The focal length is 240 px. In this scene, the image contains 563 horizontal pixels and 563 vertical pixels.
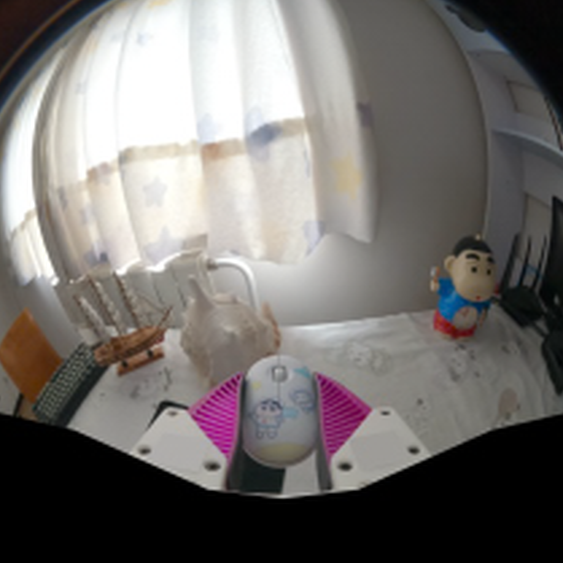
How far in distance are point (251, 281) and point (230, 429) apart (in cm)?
62.7

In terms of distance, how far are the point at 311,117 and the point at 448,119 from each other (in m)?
0.46

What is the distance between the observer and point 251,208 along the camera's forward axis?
1.802ft

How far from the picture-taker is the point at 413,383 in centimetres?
35.2

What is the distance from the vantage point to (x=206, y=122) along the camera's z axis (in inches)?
16.96

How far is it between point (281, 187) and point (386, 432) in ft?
1.58

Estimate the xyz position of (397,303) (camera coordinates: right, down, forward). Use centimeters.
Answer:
(42.1, 7.7, 78.2)

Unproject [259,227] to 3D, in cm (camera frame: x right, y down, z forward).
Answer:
(-5.3, -13.2, 56.8)

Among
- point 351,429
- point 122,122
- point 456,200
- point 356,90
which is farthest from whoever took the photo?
point 456,200

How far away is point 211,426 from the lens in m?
0.09

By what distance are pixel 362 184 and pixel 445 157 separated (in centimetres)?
35.0

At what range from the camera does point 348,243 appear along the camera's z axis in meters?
0.69

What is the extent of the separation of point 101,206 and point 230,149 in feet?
1.48

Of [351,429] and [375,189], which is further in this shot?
[375,189]

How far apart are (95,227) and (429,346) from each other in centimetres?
109.8

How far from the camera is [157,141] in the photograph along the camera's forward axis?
496 millimetres

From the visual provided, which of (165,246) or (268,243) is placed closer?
(268,243)

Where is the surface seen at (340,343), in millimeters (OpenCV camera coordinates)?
(124, 129, 470)

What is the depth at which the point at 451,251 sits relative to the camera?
2.183ft

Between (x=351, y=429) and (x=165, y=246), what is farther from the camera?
(x=165, y=246)

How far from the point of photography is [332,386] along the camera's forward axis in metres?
0.12

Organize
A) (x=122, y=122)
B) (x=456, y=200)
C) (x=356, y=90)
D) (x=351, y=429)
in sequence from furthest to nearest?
(x=456, y=200) → (x=122, y=122) → (x=356, y=90) → (x=351, y=429)

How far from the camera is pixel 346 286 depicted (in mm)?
764
